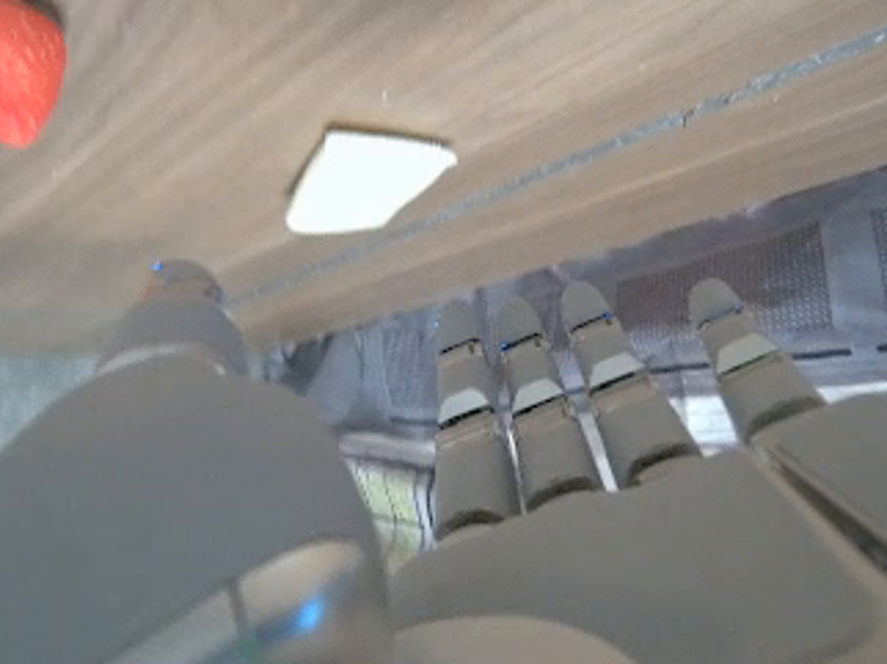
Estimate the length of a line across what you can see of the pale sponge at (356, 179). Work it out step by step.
True size ≈ 9.1 cm
Edge pixels: (296, 179), (439, 179)
Size in pixels = 439 − 296 = 143 px
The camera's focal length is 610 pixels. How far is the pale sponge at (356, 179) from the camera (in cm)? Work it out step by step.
Depth = focal length × true size ÷ size in pixels = 610 × 9.1 ÷ 143 = 38.8 cm
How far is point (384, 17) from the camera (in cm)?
26.1
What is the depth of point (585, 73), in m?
0.327
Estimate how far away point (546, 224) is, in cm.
58.6
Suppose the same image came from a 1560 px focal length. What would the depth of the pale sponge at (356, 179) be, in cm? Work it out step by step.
Depth = focal length × true size ÷ size in pixels = 1560 × 9.1 ÷ 143 = 99.3 cm
